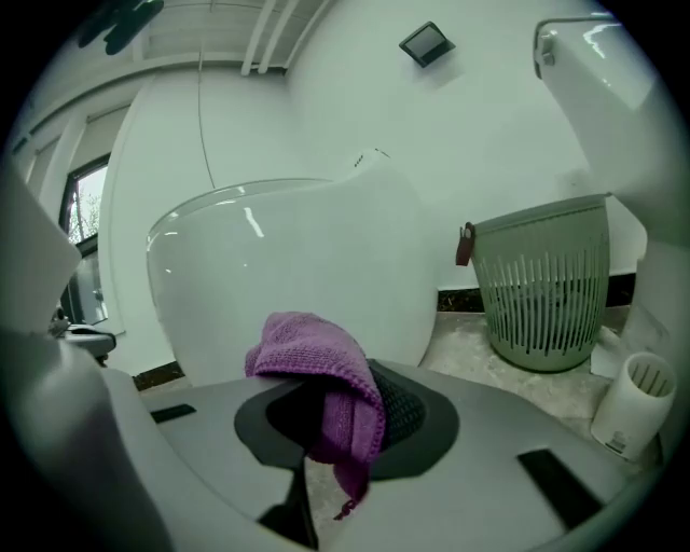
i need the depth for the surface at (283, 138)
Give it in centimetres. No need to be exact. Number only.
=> 104
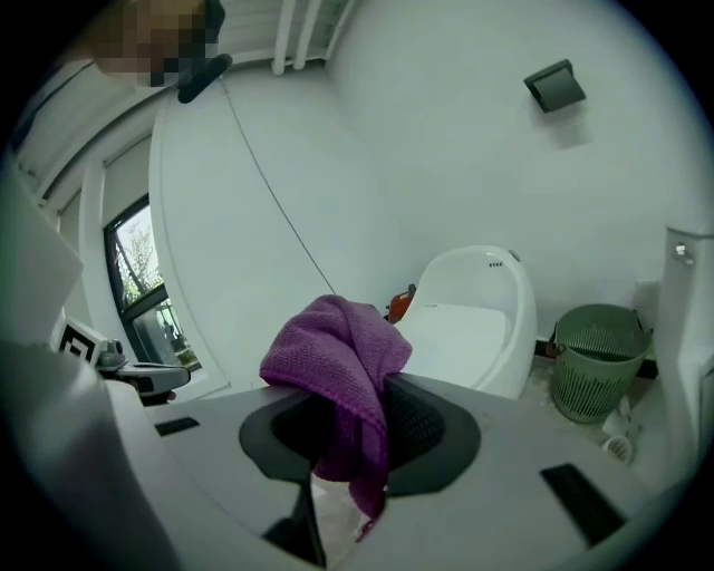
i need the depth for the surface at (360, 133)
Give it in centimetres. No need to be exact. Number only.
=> 103
